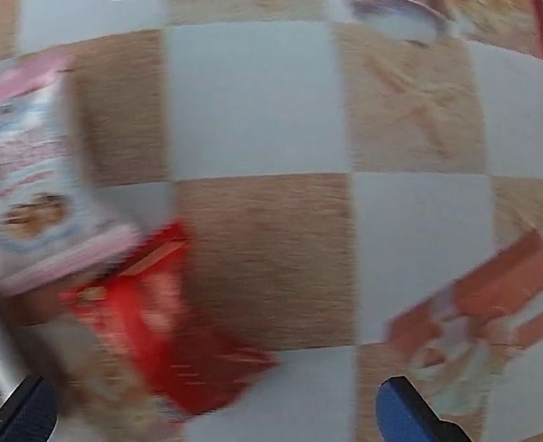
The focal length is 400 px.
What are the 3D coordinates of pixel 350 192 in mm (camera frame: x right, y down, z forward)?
(27, -10, 135)

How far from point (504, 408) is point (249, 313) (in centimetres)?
11.8

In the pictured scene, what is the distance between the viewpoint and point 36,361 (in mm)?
119

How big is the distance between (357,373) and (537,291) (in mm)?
87

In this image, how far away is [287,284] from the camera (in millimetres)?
131

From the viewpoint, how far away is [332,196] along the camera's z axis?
13.4 centimetres

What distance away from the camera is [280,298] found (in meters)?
0.130

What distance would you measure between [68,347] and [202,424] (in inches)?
2.14

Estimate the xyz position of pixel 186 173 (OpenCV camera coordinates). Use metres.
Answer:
(-0.028, -0.016, 0.130)

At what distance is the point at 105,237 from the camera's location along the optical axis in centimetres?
12.1

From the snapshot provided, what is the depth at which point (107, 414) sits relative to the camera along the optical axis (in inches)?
4.77

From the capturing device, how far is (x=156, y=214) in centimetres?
12.8

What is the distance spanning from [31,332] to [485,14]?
228mm

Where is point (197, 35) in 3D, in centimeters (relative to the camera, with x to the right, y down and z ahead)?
(-2.5, -6.7, 13.3)

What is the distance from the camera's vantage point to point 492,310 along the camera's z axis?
0.138 metres

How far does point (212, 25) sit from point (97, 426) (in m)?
0.151

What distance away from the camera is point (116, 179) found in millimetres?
127
